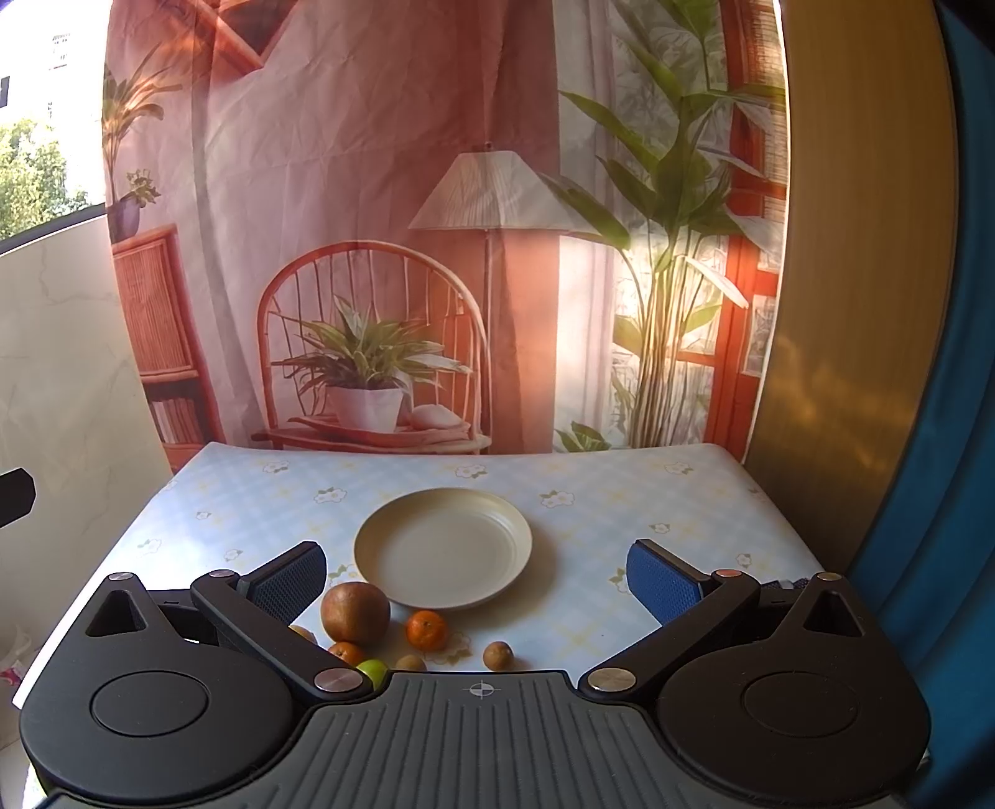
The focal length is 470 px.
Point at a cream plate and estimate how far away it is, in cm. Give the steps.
Location: (436, 549)
Edge pixels: (354, 548), (531, 548)
Size in the image = 531 - 354 = 177 px
Real size ≈ 19.5 cm
Depth = focal length · real size / size in the image = 470 · 19.5 / 177 = 51.8 cm
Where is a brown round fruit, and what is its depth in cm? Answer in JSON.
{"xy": [499, 655], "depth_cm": 36.8}
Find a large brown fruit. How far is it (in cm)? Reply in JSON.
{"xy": [354, 608], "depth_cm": 37.9}
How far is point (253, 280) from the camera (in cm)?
69.1
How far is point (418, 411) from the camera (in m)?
0.791
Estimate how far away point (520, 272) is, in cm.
67.4
